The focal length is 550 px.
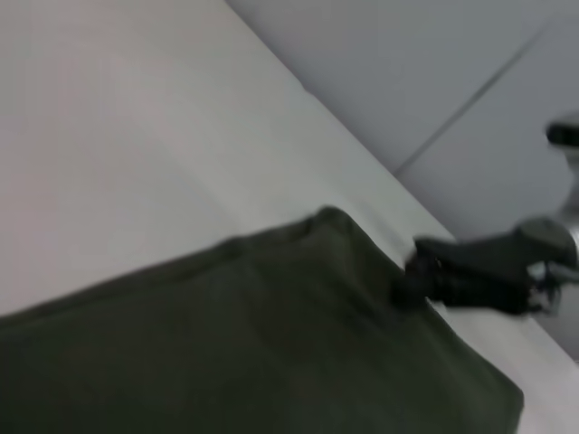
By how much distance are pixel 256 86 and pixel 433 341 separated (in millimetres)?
423

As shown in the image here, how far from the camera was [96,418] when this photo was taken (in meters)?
0.21

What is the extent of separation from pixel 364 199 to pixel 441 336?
0.25 m

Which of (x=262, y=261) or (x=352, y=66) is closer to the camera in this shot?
(x=262, y=261)

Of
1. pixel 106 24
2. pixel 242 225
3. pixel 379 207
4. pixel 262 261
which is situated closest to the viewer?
pixel 262 261

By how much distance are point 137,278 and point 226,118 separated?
0.994ft

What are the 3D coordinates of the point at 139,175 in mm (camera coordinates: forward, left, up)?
(375, 98, 31)

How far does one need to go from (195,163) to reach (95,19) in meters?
0.20

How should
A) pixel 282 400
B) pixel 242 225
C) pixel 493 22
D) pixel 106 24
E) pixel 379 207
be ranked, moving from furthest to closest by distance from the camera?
pixel 493 22 → pixel 379 207 → pixel 106 24 → pixel 242 225 → pixel 282 400

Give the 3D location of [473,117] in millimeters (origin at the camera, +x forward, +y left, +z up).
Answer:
(832, -284, 157)

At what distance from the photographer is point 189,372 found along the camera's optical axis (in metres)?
0.25

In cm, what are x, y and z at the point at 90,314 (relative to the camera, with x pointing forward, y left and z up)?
(24.7, 8.6, -4.1)

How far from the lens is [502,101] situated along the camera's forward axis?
81.3 centimetres

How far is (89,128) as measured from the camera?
0.38 m

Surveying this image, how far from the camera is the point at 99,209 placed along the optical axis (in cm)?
32.1

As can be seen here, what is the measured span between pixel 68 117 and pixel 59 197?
0.286 ft

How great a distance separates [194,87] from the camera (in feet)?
1.86

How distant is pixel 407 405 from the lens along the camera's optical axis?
1.114 ft

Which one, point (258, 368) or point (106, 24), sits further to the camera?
point (106, 24)

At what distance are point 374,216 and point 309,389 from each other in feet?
1.23

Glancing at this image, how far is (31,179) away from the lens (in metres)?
0.30

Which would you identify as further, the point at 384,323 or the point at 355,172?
the point at 355,172

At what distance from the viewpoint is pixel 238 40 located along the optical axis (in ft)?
2.74
